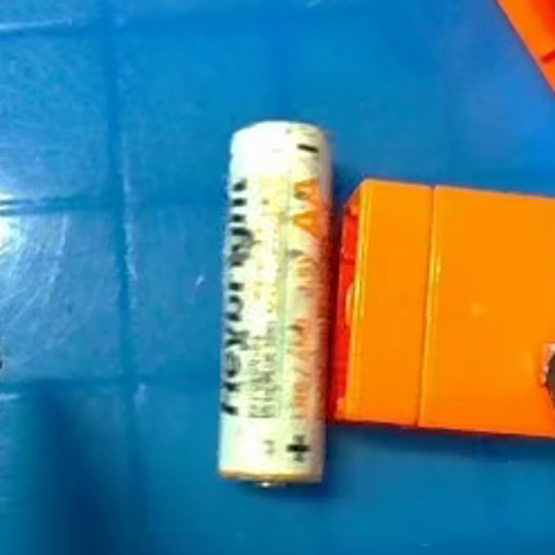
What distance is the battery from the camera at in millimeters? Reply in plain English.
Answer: Roughly 110 mm.
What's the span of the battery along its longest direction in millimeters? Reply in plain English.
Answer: I'd guess 45 mm.
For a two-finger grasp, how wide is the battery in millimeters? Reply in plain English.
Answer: 12 mm, roughly.
